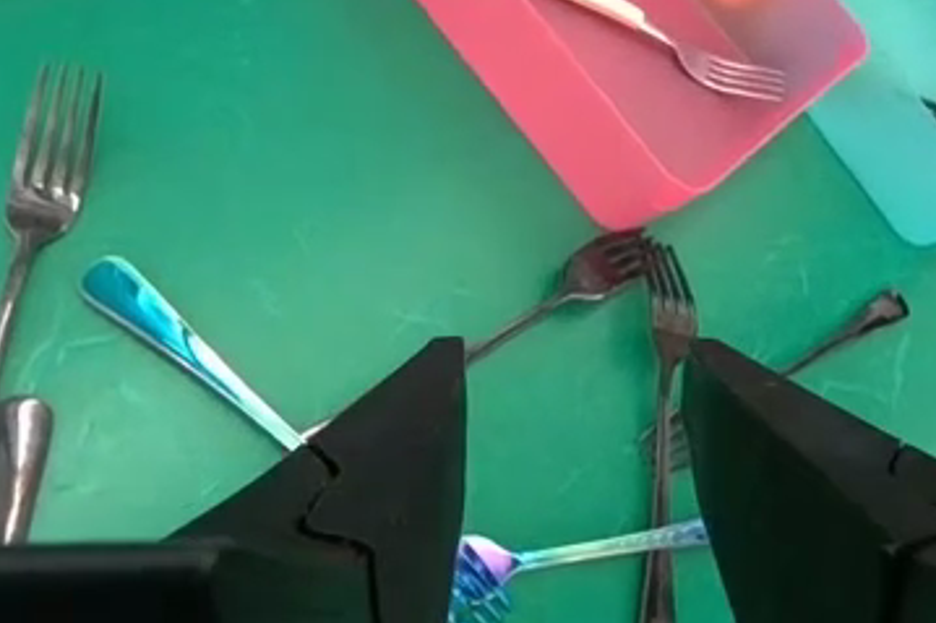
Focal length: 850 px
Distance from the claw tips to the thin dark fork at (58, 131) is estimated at 28.5 centimeters.
